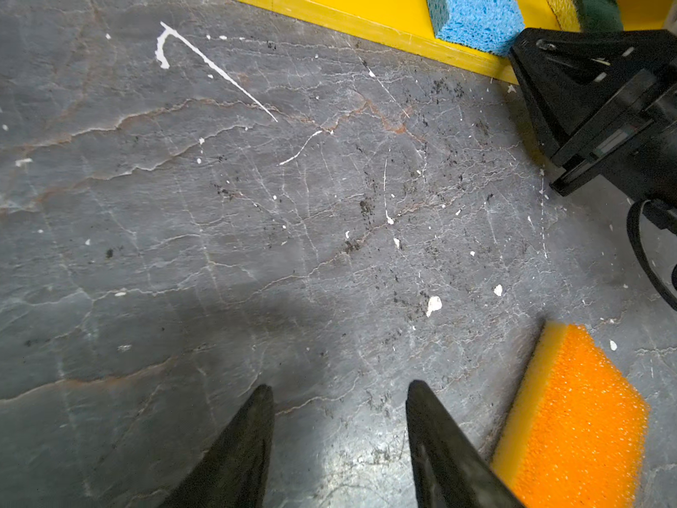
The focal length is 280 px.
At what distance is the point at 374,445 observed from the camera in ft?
0.435

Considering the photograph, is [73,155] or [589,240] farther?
[589,240]

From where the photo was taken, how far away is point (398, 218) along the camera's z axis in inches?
6.47

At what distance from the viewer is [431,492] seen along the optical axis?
80 mm

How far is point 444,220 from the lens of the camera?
176 mm

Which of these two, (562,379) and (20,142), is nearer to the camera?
(20,142)

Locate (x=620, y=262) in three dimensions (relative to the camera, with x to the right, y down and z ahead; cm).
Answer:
(23.8, 0.7, 23.6)

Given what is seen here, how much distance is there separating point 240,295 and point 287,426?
0.180ft

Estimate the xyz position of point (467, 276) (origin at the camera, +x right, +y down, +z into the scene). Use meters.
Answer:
(0.079, 0.012, 0.173)

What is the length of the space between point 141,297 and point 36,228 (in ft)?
0.139

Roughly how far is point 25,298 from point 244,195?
83mm

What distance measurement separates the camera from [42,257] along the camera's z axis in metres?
0.105

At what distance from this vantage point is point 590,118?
0.161 metres

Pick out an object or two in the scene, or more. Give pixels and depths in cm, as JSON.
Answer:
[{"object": "orange sponge", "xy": [573, 418], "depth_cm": 15.2}]

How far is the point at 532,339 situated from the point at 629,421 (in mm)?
62

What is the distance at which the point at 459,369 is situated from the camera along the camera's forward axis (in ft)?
0.516

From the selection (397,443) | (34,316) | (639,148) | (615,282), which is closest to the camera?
(34,316)

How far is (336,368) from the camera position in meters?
0.134
